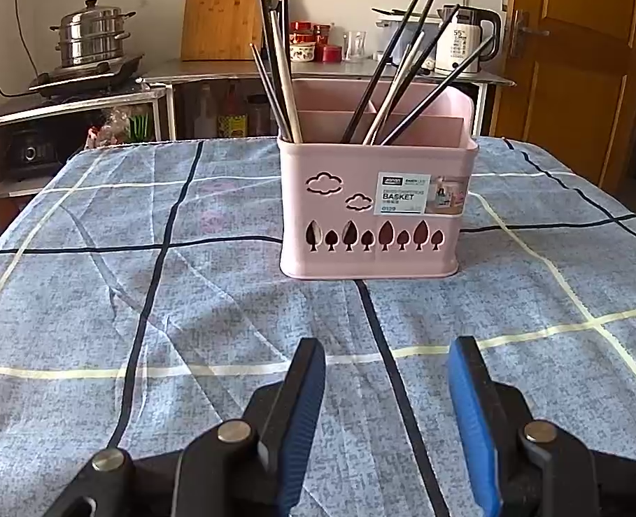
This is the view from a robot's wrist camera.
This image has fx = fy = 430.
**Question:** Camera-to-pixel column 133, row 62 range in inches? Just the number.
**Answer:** 50.6

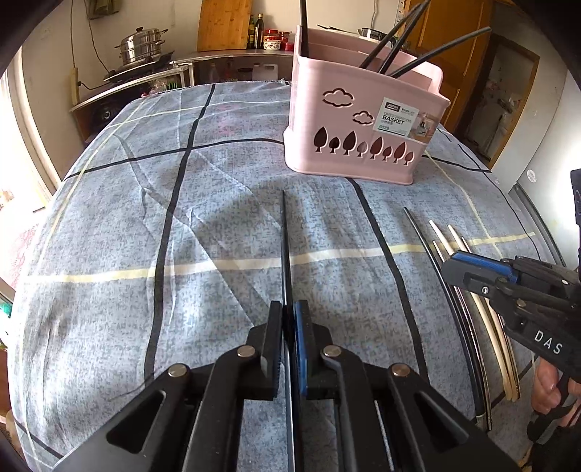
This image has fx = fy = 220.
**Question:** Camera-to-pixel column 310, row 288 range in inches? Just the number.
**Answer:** 5.4

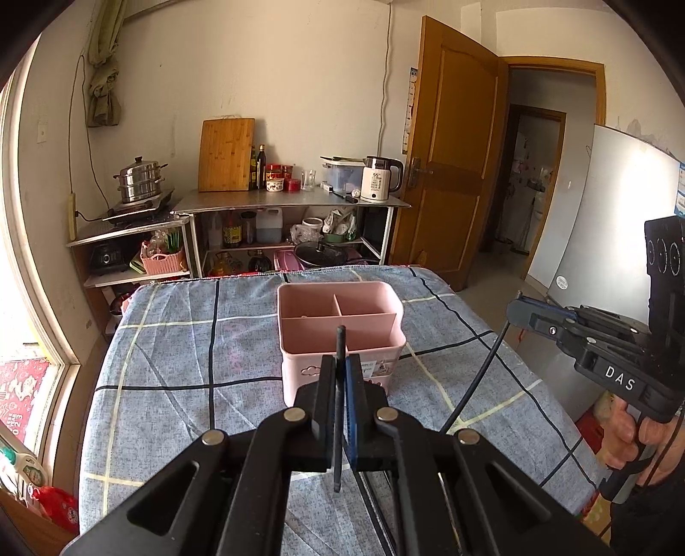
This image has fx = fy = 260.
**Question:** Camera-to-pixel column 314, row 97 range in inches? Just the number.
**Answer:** 49.5

